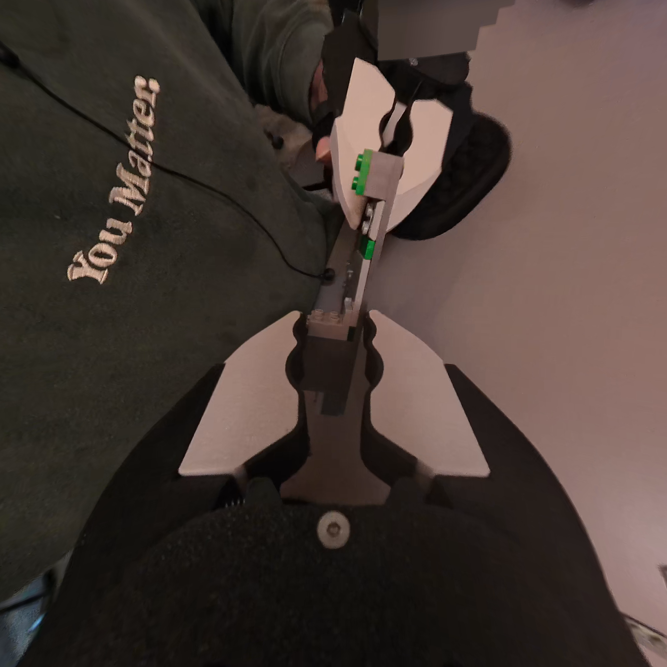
spatial distance the spot at (392, 348) to the spot at (575, 105) (millimeters) ... 292
viewer distance to the spot at (575, 105) (millimeters) ... 229
less depth (the spot at (346, 484) vs the spot at (242, 490)) ... spot at (242, 490)
more distant: the spot at (89, 129) or the spot at (392, 348) ... spot at (89, 129)
camera-to-spot at (41, 5) distance (millimeters) ... 126
spatial distance the spot at (63, 188) to the spot at (346, 484) (millimeters) ... 249
depth reading for the spot at (63, 188) (millimeters) ... 130
estimated 3D distance, the spot at (242, 490) to the spot at (41, 5) (millimeters) ... 223
